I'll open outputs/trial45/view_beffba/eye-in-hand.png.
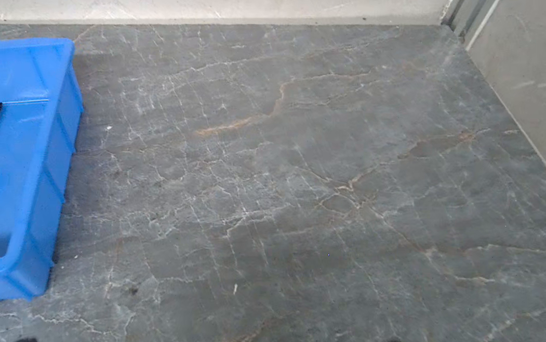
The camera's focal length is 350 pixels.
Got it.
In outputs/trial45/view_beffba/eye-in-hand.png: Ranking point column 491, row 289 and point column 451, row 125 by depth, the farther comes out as point column 451, row 125.
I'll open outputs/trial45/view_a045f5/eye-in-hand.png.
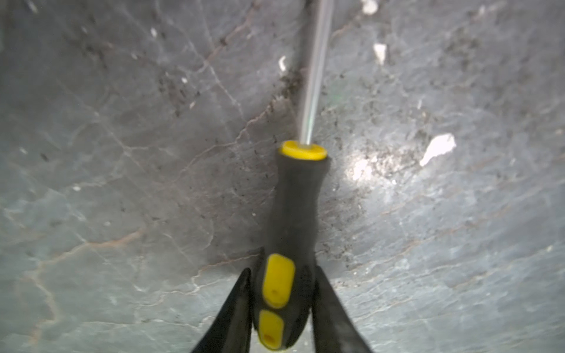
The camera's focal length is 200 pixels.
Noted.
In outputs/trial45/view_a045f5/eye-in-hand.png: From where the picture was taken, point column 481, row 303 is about 100 mm away.
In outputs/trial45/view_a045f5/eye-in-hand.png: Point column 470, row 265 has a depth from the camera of 91 mm.
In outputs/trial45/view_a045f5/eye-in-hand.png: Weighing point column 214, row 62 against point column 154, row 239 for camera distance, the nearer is point column 214, row 62.
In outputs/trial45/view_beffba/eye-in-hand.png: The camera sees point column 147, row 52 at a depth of 366 mm.
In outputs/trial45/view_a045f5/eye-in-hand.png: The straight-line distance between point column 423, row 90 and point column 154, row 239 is 124 mm.
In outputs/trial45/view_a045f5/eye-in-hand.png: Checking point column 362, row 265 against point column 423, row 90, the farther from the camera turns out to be point column 362, row 265.
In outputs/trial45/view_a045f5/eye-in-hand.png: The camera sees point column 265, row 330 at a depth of 73 mm.
